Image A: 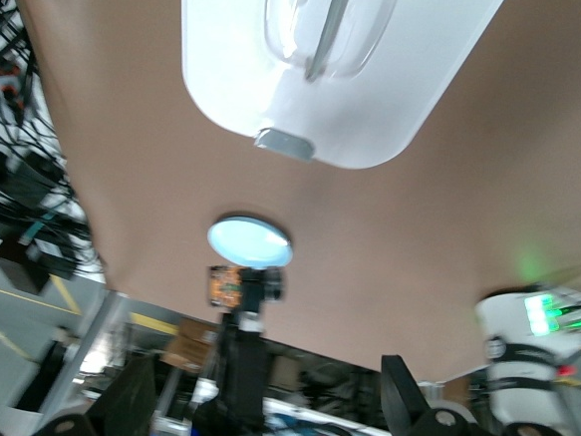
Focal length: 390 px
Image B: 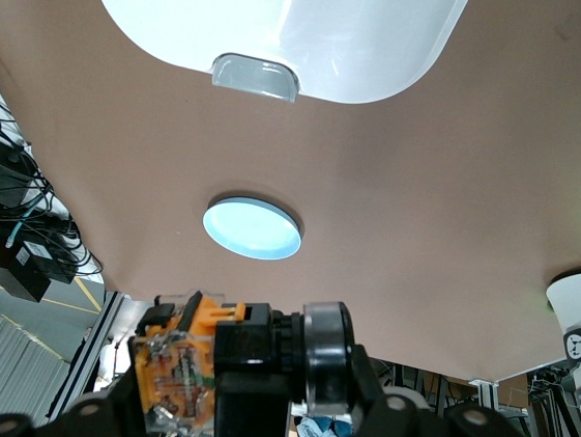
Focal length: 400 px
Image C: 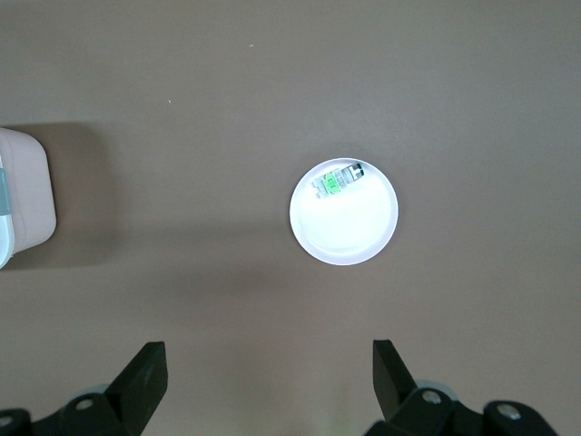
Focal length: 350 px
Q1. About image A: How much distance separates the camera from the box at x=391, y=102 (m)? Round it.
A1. approx. 0.36 m

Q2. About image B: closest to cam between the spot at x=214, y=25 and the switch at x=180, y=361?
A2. the switch at x=180, y=361

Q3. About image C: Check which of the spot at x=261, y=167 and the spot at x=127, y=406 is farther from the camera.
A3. the spot at x=261, y=167

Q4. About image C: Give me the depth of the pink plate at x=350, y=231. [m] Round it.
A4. approx. 0.62 m

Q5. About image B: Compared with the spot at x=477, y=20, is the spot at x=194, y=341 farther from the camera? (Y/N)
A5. N

